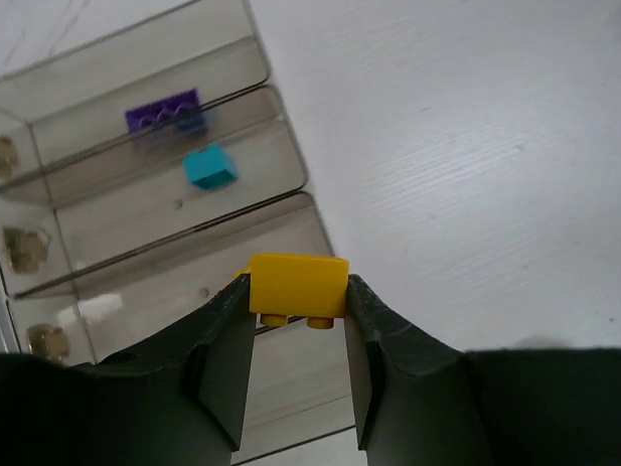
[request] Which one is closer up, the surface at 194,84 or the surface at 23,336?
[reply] the surface at 23,336
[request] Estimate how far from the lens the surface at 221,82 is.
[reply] 338mm
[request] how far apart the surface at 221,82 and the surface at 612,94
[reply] 315mm
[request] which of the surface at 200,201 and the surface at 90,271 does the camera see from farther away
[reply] the surface at 200,201
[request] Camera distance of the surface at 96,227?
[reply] 339mm
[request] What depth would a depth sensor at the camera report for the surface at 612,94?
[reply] 305mm
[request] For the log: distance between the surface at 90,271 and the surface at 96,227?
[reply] 67mm
